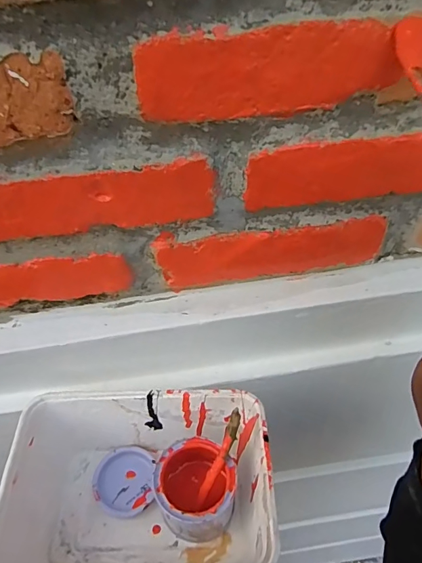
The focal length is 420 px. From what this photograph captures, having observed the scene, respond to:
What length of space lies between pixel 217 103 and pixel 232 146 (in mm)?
29

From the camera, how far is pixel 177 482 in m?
0.316

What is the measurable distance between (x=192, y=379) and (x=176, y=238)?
13.0cm

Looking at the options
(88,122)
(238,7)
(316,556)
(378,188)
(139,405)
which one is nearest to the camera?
(238,7)

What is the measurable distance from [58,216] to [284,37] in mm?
157

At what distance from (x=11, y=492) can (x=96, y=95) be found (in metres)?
0.244

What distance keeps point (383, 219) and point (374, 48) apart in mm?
115

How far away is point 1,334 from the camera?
308mm

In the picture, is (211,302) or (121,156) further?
(211,302)

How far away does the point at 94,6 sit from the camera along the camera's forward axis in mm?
188

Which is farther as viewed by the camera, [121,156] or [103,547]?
[103,547]

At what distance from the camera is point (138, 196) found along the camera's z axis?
0.255m

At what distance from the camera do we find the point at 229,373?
35.2cm

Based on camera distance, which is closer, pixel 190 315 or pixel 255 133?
pixel 255 133

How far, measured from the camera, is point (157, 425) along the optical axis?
32.6 cm

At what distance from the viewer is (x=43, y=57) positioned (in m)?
0.196

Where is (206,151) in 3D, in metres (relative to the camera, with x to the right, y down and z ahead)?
(-0.003, -0.073, 0.242)

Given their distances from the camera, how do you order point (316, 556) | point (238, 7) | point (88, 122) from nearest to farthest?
point (238, 7) → point (88, 122) → point (316, 556)

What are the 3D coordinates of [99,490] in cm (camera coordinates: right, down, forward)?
(-8.9, 16.7, 32.1)

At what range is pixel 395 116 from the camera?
0.245 m

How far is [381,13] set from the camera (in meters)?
0.204

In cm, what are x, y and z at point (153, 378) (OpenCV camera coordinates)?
(-4.8, 8.2, 34.5)

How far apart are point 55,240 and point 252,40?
0.535 ft
